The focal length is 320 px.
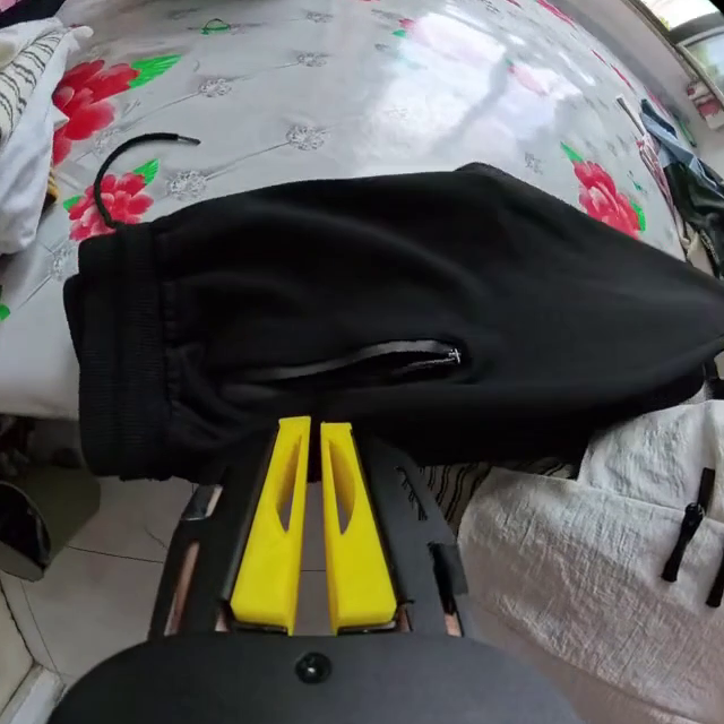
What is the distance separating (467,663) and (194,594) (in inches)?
2.30

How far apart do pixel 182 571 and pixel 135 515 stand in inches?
47.06

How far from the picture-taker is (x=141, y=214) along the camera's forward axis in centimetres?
21.0

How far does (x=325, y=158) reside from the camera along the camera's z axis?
0.26m

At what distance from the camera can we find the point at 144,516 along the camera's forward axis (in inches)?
33.71

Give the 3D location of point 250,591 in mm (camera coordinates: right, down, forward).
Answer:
(-23, 49, 54)

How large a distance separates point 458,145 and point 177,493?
1168 mm

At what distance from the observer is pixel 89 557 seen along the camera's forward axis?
76.5 cm

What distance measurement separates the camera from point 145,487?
2.861ft

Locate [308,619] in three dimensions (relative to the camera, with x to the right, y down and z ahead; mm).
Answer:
(-187, 990, 956)

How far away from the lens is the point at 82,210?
194mm

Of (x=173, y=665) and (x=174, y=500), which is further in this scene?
(x=174, y=500)

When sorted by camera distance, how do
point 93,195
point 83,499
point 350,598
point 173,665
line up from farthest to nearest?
1. point 83,499
2. point 93,195
3. point 350,598
4. point 173,665

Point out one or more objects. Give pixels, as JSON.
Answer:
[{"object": "black pants", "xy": [408, 309]}, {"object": "floral mattress", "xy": [408, 72]}]

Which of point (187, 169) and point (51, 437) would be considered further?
point (51, 437)

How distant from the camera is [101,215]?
0.20 metres

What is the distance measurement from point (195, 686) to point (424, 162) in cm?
38.0

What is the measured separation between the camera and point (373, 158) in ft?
0.91
